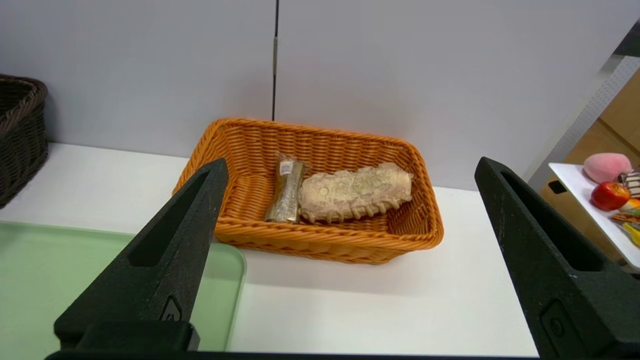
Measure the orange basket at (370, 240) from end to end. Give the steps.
Real span ≈ 29.5 cm
Edge pixels: (181, 175), (438, 209)
Span in pixels = sqrt((438 - 181)^2 + (209 - 175)^2) = 259 px
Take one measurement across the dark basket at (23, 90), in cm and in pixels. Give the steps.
Real span ≈ 14.3 cm
Edge pixels: (23, 77), (23, 186)
Span in pixels = 186 - 77 = 109 px
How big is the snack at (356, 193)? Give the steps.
Real span ≈ 14.2 cm
Edge pixels: (299, 202), (410, 185)
Span in pixels = sqrt((410 - 299)^2 + (202 - 185)^2) = 112 px
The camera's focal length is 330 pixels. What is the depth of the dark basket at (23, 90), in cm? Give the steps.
Distance = focal length * real span / span in pixels = 330 * 14.3 / 109 = 43.3 cm
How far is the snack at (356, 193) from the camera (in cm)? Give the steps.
Distance = focal length * real span / span in pixels = 330 * 14.2 / 112 = 41.8 cm
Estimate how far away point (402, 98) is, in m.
0.439
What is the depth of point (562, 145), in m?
1.357
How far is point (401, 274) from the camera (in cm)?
41.2
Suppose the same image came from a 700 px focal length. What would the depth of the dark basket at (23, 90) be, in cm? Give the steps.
Distance = focal length * real span / span in pixels = 700 * 14.3 / 109 = 91.8 cm
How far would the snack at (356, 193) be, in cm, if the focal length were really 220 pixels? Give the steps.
Distance = focal length * real span / span in pixels = 220 * 14.2 / 112 = 27.9 cm
